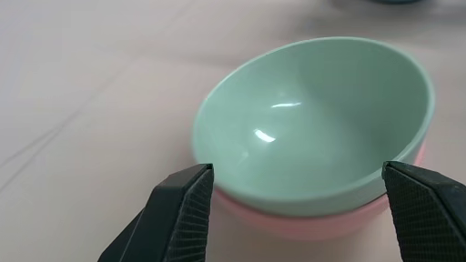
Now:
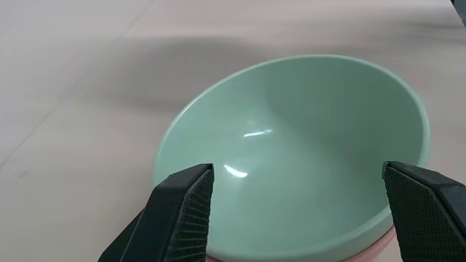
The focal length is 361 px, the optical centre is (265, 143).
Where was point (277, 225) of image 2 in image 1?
[293, 187]
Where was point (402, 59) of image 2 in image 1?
[449, 50]
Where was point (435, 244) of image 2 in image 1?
on the gripper
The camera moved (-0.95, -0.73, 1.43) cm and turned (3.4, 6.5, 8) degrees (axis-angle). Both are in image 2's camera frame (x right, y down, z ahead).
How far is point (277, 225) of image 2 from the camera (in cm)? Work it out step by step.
In image 1: (293, 187)
Lens distortion: small
Without the rotation = (293, 187) rotated by (-3.4, -6.5, -8) degrees = (260, 207)
Shift in y = 207 - 225 = -18 px
Pixels from centre = 207 - 143 = 64 px
Depth = (focal length * move down - pixels from centre * move ahead) / shift = (361 * (-0.73) - 64 * 1.43) / (-18) = (-263.53 - 91.52) / (-18) = -355.05 / (-18) = 19.7 cm
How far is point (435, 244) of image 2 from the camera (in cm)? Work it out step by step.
In image 1: it moves with the camera, so can't triangulate
Depth by eye ≈ 7.2 cm
